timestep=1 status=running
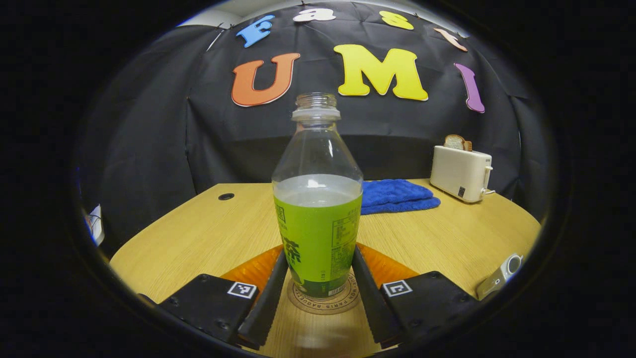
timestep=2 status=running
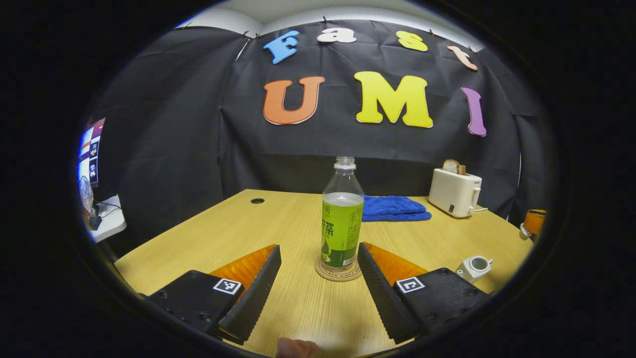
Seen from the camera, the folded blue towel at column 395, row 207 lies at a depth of 42.8 centimeters.
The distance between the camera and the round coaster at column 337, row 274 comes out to 21.0 centimeters.
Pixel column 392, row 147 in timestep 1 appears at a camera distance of 48.6 centimeters.
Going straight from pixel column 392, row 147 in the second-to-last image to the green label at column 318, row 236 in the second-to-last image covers 50.3 centimeters.
